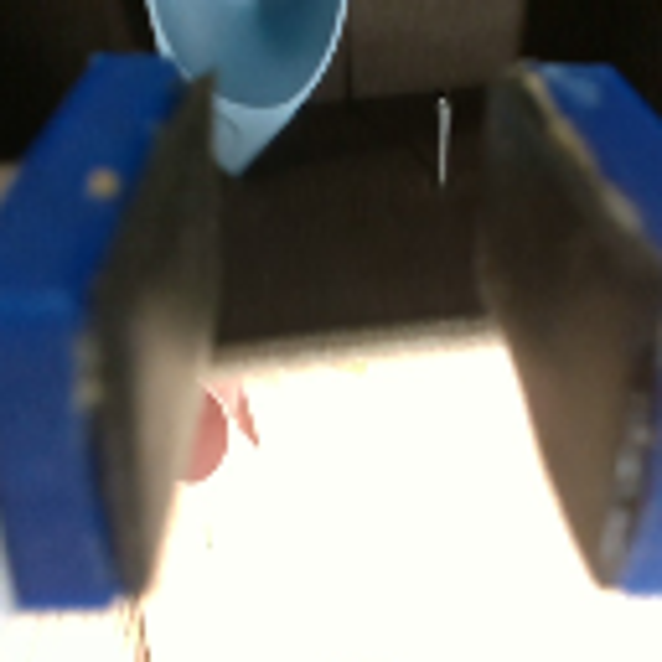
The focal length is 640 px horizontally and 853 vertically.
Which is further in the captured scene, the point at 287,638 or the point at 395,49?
the point at 287,638

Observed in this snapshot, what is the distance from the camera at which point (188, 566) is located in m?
0.78

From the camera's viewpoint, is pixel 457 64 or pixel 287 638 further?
pixel 287 638

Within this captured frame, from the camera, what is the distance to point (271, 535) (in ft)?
2.51

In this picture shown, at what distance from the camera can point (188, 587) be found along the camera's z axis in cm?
78.7

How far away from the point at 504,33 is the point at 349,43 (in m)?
0.14

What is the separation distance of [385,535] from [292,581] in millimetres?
124

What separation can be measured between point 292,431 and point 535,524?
0.30 m

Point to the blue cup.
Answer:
(250, 64)

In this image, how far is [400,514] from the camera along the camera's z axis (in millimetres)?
757

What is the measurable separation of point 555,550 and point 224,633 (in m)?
0.41

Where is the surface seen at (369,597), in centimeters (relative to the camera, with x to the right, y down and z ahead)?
(4.7, 24.8, 79.1)

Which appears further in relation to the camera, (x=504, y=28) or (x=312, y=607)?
(x=312, y=607)

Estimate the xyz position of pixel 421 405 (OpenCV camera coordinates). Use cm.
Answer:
(9.9, 6.4, 70.8)

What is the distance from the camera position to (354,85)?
60.5 centimetres

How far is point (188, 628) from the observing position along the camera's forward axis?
2.648ft

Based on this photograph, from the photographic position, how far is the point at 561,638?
81.4 cm

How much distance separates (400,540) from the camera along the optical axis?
76.7 centimetres
